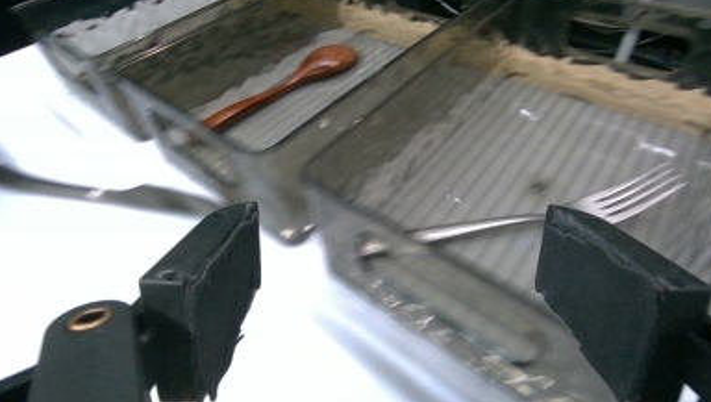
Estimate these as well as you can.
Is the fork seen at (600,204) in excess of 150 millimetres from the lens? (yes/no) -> Yes.
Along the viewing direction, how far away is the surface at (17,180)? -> 310 millimetres.
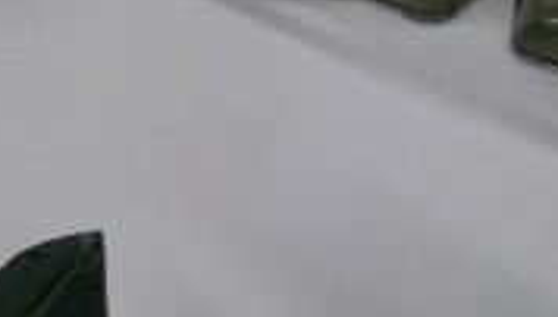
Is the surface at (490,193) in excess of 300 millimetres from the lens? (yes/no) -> No.
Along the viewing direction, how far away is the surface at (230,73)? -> 222 millimetres.
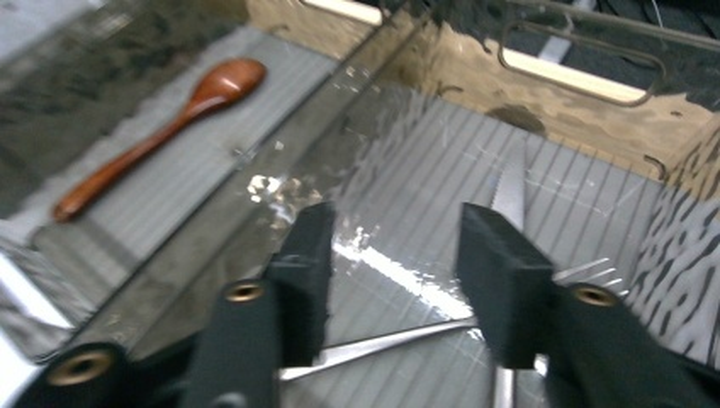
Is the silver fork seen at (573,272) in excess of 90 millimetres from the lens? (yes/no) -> Yes.
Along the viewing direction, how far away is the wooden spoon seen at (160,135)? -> 266 millimetres.
